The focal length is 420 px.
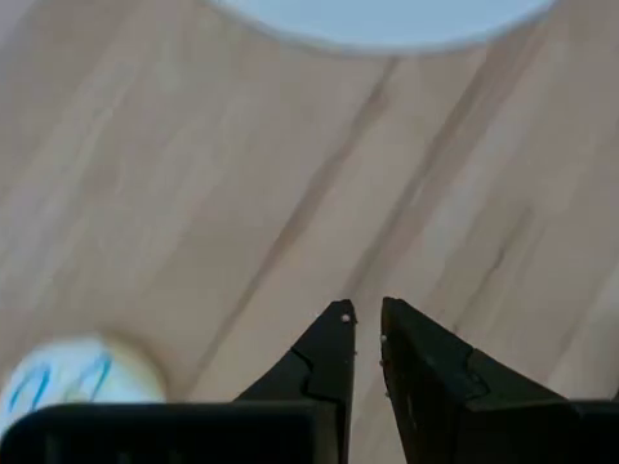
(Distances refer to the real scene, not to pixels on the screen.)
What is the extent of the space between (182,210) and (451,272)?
0.167 m

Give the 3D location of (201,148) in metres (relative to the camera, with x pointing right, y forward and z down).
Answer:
(-0.063, 0.247, -0.049)

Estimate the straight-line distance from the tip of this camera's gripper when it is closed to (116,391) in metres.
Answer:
0.163

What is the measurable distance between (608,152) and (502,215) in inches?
3.43

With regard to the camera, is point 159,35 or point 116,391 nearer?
point 116,391

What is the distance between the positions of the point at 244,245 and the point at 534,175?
189mm

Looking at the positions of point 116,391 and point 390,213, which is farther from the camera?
point 390,213

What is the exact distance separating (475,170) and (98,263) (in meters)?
0.232

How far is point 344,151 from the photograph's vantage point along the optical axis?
0.832 ft

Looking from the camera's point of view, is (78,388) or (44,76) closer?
(78,388)

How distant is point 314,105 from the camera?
0.830 ft

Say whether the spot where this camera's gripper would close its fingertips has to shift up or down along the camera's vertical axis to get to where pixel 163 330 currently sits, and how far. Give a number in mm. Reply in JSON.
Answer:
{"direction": "down", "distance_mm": 36}

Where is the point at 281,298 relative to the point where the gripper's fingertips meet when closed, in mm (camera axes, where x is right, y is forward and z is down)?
(-30, 138, 19)

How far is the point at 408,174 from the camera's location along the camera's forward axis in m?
0.256

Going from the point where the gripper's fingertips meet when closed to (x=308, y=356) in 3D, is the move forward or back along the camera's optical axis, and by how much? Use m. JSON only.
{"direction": "back", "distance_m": 0.037}

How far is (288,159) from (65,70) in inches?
5.34

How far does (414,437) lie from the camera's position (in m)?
0.079

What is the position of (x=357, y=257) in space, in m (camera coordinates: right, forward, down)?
(0.029, 0.252, 0.015)

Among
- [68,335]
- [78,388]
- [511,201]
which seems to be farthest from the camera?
[511,201]

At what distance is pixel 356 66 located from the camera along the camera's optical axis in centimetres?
25.6

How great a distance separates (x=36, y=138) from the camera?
23.9cm

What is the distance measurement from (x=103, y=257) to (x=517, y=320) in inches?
9.94

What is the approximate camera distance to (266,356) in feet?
0.804

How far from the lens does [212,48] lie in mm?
249

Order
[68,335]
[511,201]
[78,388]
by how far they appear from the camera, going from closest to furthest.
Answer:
[78,388]
[68,335]
[511,201]

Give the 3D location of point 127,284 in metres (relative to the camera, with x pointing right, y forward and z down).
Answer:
(-0.103, 0.240, 0.030)

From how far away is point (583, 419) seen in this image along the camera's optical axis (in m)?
0.033
